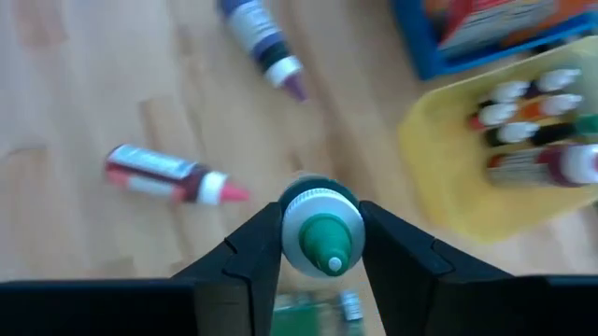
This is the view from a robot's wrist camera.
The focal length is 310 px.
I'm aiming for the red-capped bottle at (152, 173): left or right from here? Left
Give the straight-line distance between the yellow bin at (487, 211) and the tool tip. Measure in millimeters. 263 mm
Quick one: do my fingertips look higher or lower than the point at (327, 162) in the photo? Lower
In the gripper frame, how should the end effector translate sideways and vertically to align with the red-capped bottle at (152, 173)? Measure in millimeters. 129 mm to the left; 36 mm down
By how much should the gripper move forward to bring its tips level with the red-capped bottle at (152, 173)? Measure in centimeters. 13.6 cm
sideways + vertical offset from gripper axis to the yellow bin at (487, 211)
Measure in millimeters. 179 mm to the right; 90 mm down
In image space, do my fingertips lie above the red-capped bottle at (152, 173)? No
